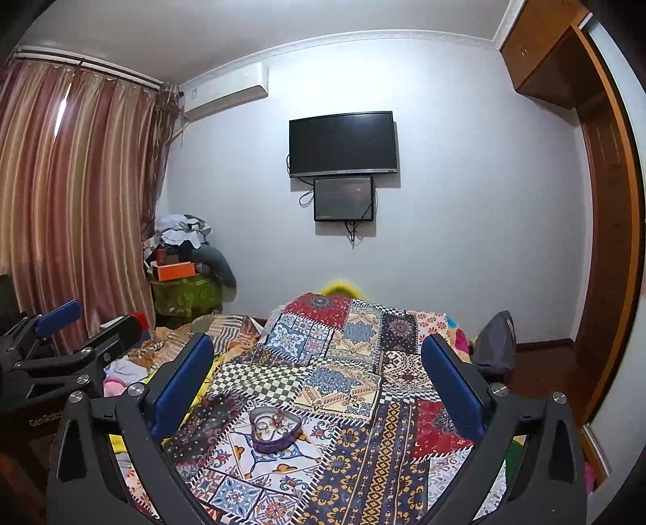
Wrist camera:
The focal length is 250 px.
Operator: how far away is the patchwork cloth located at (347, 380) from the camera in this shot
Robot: Roughly 0.55 m.
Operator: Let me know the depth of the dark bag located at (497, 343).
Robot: Roughly 1.23 m.
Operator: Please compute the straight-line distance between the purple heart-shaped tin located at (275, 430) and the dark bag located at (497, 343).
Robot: Roughly 1.52 m.
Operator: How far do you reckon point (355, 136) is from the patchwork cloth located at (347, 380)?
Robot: Roughly 1.48 m.
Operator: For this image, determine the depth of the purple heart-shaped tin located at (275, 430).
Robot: Roughly 0.39 m.
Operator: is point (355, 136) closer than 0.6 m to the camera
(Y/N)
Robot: N.
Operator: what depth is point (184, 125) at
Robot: Roughly 1.95 m.
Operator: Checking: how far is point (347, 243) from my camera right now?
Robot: Roughly 1.69 m.
